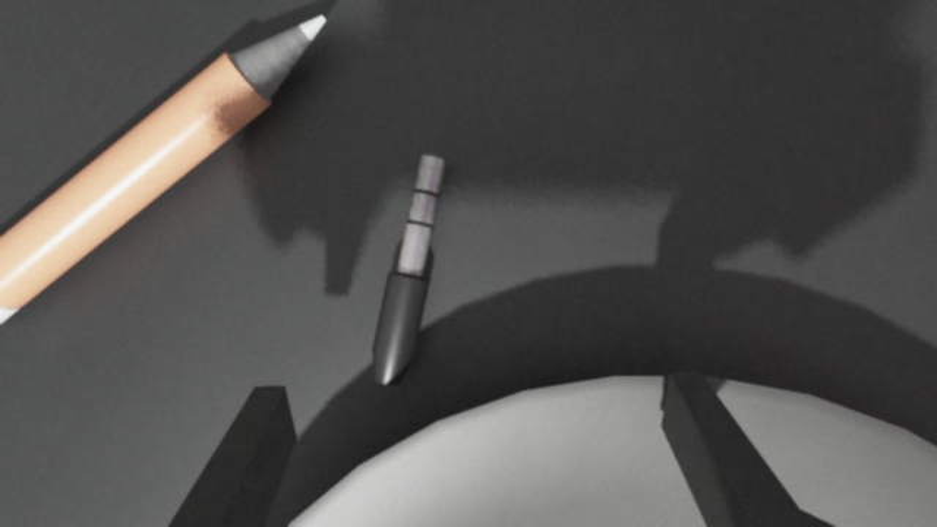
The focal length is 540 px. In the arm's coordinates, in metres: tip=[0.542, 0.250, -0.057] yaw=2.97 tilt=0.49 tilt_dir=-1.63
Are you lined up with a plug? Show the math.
Plug: pixel (407, 286)
Where the gripper would land: (484, 378)
Offset right in the picture ≈ -0.016 m
Offset up in the picture ≈ 0.024 m
Picture right, in the arm's axes = (cos(yaw), sin(yaw)) = (cos(2.97), sin(2.97)) = (-0.985, 0.171)
Picture up, in the arm's axes = (-sin(yaw), cos(yaw)) = (-0.171, -0.985)
Move = offset right × picture right + offset up × picture up = -0.016 × (-0.985, 0.171) + 0.024 × (-0.171, -0.985) = (0.012, -0.026) m
Goal = tip + move = (0.542, 0.250) + (0.012, -0.026) = (0.554, 0.224) m
Distance to move = √(0.012² + (-0.026)²) = 0.029 m
Lined up (within 0.02 m)? 0.029 ≥ 0.02, so no
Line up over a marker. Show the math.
Marker: pixel (144, 164)
Where the gripper would land: (484, 378)
Offset right in the picture ≈ -0.076 m
Offset up in the picture ≈ 0.055 m
Picture right, in the arm's axes = (cos(yaw), sin(yaw)) = (cos(2.97), sin(2.97)) = (-0.985, 0.171)
Picture up, in the arm's axes = (-sin(yaw), cos(yaw)) = (-0.171, -0.985)
Move = offset right × picture right + offset up × picture up = -0.076 × (-0.985, 0.171) + 0.055 × (-0.171, -0.985) = (0.065, -0.067) m
Goal = tip + move = (0.542, 0.250) + (0.065, -0.067) = (0.607, 0.183) m
Distance to move = √(0.065² + (-0.067)²) = 0.093 m
Already lined up (within 0.02 m)? 0.093 ≥ 0.02, so no
